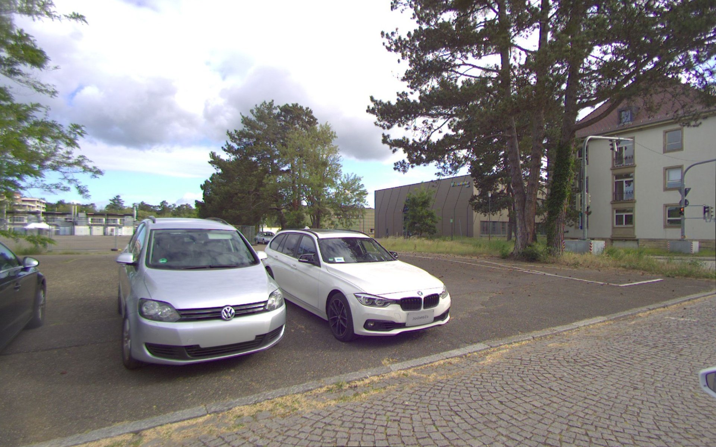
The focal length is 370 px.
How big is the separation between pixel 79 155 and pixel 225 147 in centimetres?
3777

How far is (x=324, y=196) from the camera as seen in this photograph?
4454 cm

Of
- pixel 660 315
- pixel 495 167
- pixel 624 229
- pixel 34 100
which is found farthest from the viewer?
pixel 495 167

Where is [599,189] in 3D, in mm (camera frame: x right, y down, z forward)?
(26317, -3871, 40433)

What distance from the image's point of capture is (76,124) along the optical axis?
9.44 m

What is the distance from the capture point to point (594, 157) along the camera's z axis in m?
40.9

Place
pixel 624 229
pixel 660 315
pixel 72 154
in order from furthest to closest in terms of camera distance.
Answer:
pixel 624 229, pixel 72 154, pixel 660 315

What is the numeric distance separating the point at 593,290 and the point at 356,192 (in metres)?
34.6

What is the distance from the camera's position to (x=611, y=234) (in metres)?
39.4

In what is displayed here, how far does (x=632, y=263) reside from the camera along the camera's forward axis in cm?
1372

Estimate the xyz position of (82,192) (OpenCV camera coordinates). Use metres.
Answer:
(-9.99, -1.16, 13.20)

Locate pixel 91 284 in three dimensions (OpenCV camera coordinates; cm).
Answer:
(-580, 120, 790)

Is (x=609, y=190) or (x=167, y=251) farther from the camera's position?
(x=609, y=190)

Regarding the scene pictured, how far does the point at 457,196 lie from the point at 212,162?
3647 cm

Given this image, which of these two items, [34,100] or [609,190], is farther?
[609,190]

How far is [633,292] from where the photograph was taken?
8.92 m

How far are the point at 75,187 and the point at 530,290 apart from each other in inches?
598

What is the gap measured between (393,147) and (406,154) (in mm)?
2587

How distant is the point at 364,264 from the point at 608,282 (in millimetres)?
8561

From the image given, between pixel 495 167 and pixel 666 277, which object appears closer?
pixel 666 277

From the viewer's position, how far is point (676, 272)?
39.8ft

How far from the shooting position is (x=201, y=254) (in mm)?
5747

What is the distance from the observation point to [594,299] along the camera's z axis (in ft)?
26.2
